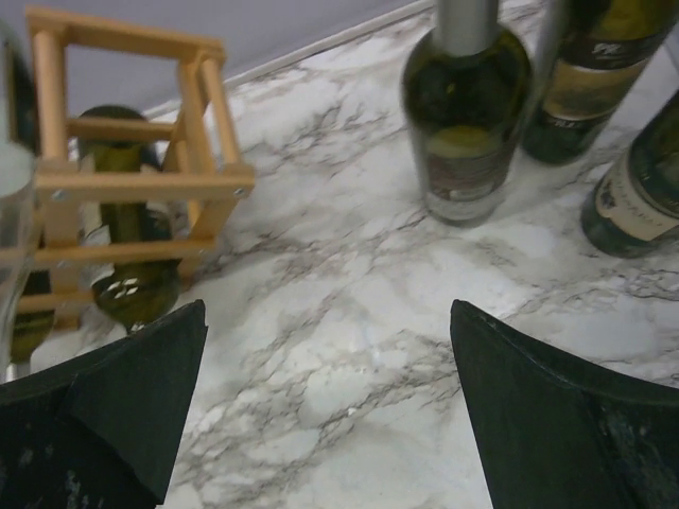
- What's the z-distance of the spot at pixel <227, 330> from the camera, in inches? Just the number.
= 17.3
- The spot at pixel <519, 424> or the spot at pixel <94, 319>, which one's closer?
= spot at pixel <519, 424>
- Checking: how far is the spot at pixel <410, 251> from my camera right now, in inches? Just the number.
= 16.1
